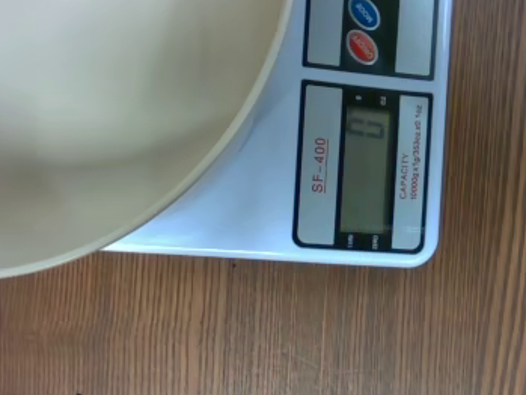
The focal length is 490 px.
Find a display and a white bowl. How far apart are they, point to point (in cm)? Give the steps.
Display: pixel (363, 217), depth ≈ 20.3 cm
White bowl: pixel (48, 98), depth ≈ 17.8 cm
Offset across the image ≈ 12.4 cm
Depth offset = 20.3 - 17.8 = 2.5 cm
Straight-line distance = √(offset across the image² + depth offset²) = √(12.4² + 2.5²) = 12.6 cm
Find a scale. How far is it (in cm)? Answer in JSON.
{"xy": [320, 193], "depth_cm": 20.0}
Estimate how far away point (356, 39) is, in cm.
20.0
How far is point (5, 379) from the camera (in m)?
0.219
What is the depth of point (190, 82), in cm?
17.6
